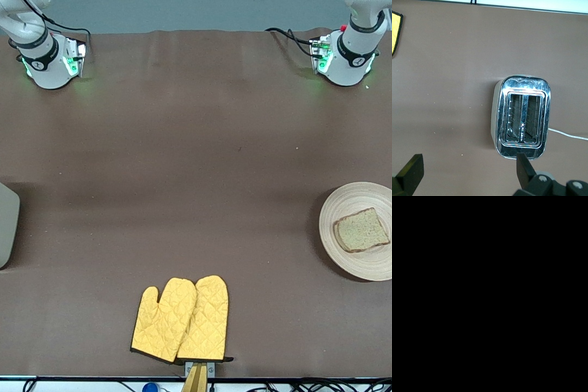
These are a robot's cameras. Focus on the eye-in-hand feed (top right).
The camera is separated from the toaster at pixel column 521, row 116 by 46.3cm.
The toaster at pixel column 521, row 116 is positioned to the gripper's right.
